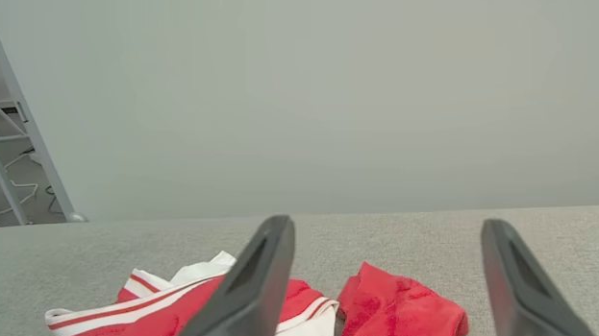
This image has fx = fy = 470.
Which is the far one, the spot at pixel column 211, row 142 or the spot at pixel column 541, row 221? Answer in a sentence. Between the spot at pixel column 211, row 142 and the spot at pixel column 541, row 221, the more distant from the lens is the spot at pixel column 211, row 142.
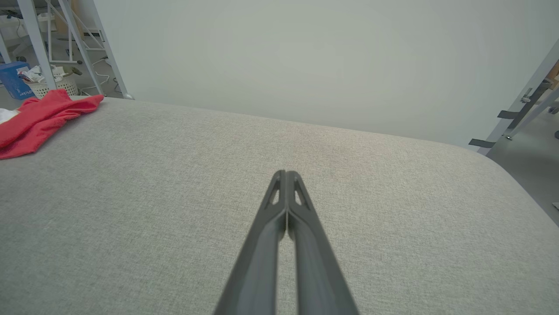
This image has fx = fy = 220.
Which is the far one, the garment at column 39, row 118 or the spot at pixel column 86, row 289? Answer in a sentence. Between the garment at column 39, row 118 and the spot at pixel column 86, row 289, the more distant from the lens is the garment at column 39, row 118.
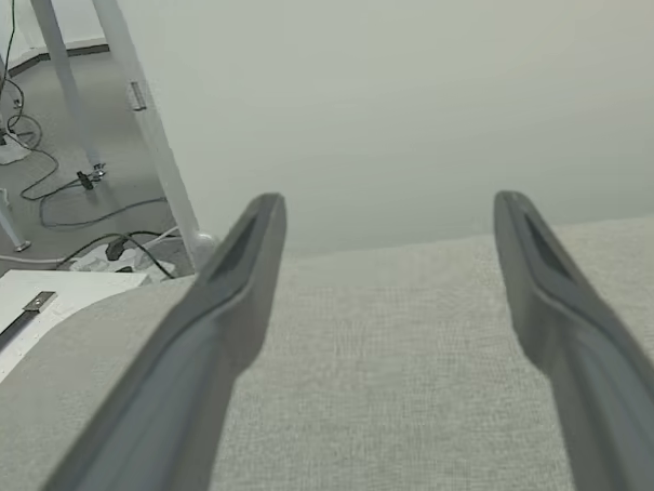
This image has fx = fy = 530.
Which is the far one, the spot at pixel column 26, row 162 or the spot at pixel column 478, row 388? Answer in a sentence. Between the spot at pixel column 26, row 162 and the spot at pixel column 478, row 388, the more distant from the lens is the spot at pixel column 26, row 162.
